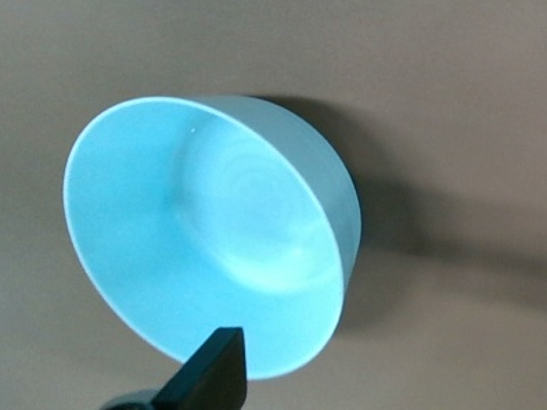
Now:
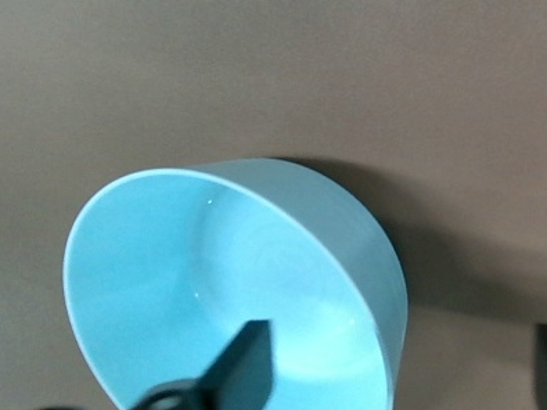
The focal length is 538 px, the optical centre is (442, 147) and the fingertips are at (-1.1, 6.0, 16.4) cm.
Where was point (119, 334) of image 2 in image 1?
[111, 250]
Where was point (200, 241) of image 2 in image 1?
[181, 169]
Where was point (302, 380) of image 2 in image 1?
[268, 293]
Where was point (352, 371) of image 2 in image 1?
[309, 285]
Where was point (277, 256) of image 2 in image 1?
[251, 183]
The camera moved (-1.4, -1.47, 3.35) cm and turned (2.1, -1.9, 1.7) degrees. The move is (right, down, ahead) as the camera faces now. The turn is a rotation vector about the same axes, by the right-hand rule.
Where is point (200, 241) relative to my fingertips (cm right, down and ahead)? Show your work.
Same point in image 1: (181, 169)
Lens distortion: small
With the camera's turn undone = (181, 169) rotated by (-2.1, 1.9, -1.7) degrees = (203, 196)
Disparity in y = 196 - 241 = -45 px
Pixels from centre = 196 - 147 = 49 px
Depth = (focal length * move down - pixels from centre * move ahead) / disparity = (538 * (-1.47) - 49 * 3.35) / (-45) = (-790.86 - 164.15) / (-45) = -955.01 / (-45) = 21.2 cm
Right of the camera = (x - centre x) * depth / focal length = (200 - 442) * 21.2 / 538 = -9.5 cm
Down from the camera = (y - centre y) * depth / focal length = (241 - 147) * 21.2 / 538 = 3.7 cm
Offset = (right, down, depth) - fingertips = (-9.5, 3.7, 21.2) - (-1.1, 6.0, 16.4) = (-8.4, -2.3, 4.8) cm
Between the fingers? no
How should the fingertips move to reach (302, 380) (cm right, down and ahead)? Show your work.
Same point in image 1: (268, 293)
Lens distortion: small
With the camera's turn undone = (268, 293) rotated by (-2.1, 1.9, -1.7) degrees = (290, 318)
Disparity in y = 318 - 380 = -62 px
Pixels from centre = 318 - 147 = 171 px
Depth = (focal length * move down - pixels from centre * move ahead) / disparity = (538 * (-1.47) - 171 * 3.35) / (-62) = (-790.86 - 572.85) / (-62) = -1363.71 / (-62) = 22.0 cm
Right of the camera = (x - centre x) * depth / focal length = (302 - 442) * 22.0 / 538 = -5.7 cm
Down from the camera = (y - centre y) * depth / focal length = (380 - 147) * 22.0 / 538 = 9.5 cm
Offset = (right, down, depth) - fingertips = (-5.7, 9.5, 22.0) - (-1.1, 6.0, 16.4) = (-4.6, 3.5, 5.6) cm
Between the fingers? no
